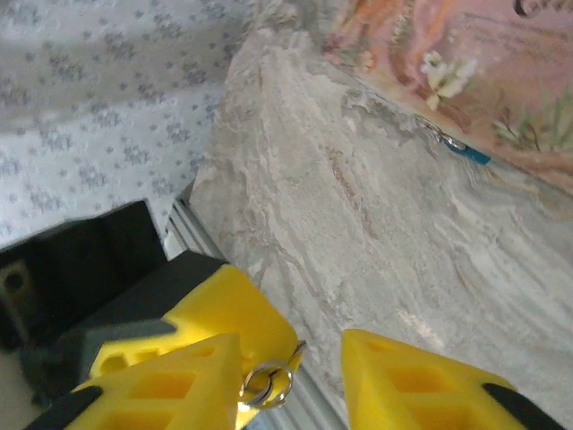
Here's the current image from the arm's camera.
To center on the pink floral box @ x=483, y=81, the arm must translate right.
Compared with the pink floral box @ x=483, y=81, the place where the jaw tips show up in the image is lower.
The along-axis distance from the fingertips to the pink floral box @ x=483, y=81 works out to 0.128 m.
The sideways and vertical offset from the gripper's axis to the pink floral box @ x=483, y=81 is 0.104 m right and 0.058 m up.
